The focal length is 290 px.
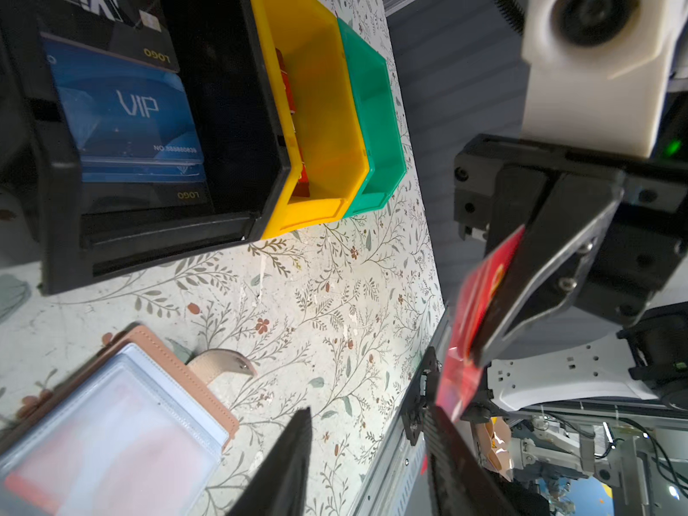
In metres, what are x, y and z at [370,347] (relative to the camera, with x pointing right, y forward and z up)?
(0.040, 0.409, -0.119)

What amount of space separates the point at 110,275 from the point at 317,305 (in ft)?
0.654

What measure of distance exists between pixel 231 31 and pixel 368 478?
44.7 centimetres

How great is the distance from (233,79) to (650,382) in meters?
0.481

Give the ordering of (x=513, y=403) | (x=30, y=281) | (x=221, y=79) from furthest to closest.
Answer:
1. (x=513, y=403)
2. (x=221, y=79)
3. (x=30, y=281)

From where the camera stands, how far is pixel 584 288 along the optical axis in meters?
0.125

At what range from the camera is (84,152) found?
0.537 ft

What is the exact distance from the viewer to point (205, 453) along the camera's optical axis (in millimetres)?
205

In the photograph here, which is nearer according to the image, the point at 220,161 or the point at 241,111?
the point at 241,111

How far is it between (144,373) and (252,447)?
0.108 meters

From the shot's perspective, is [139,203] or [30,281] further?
[139,203]

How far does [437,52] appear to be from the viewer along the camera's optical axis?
64.2 centimetres

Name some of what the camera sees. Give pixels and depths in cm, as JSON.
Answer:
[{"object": "blue VIP card", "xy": [133, 116], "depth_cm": 17.9}, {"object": "red card", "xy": [468, 321], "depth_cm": 8.9}]

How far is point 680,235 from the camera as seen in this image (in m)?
0.102

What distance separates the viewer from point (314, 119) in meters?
0.303

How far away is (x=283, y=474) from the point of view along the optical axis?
68mm

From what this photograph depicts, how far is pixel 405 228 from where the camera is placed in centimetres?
58.4

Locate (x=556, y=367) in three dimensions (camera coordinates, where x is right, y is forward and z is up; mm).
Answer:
(290, 372, -140)
